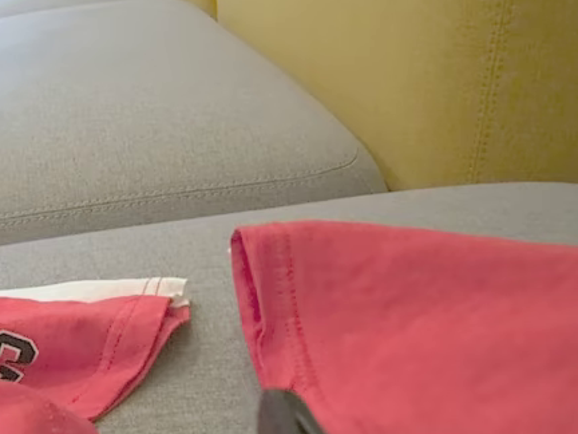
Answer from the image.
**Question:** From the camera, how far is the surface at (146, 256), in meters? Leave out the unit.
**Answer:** 0.353

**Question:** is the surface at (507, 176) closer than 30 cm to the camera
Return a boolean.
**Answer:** false

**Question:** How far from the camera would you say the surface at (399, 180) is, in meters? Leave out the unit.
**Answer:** 0.654

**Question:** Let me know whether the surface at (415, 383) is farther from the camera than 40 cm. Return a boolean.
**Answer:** false

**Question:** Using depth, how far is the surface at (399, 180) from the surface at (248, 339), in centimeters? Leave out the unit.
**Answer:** 43.3

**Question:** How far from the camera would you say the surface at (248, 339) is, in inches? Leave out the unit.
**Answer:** 9.5

